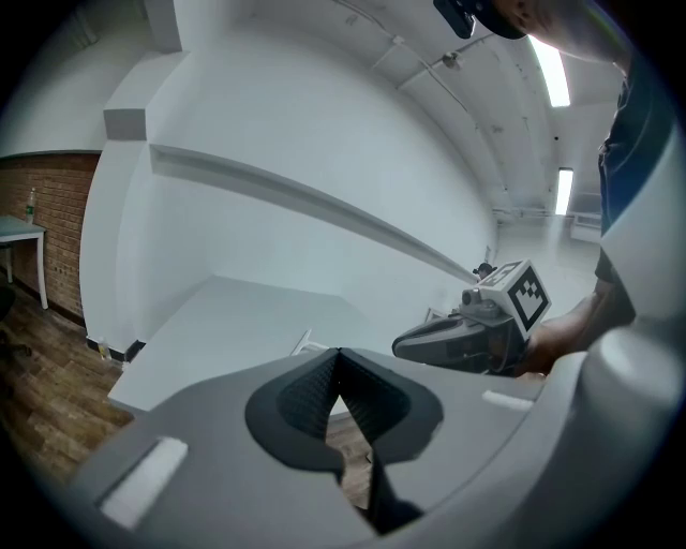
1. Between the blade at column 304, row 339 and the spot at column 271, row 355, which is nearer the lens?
The spot at column 271, row 355 is closer.
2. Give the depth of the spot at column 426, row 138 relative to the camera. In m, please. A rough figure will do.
Close to 1.49 m.
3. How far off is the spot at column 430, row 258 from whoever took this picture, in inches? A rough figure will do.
Maybe 78 in.
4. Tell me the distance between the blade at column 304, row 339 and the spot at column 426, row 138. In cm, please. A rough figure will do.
237 cm
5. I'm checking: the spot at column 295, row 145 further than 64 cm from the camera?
yes
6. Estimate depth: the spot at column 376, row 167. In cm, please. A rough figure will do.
Its depth is about 124 cm.
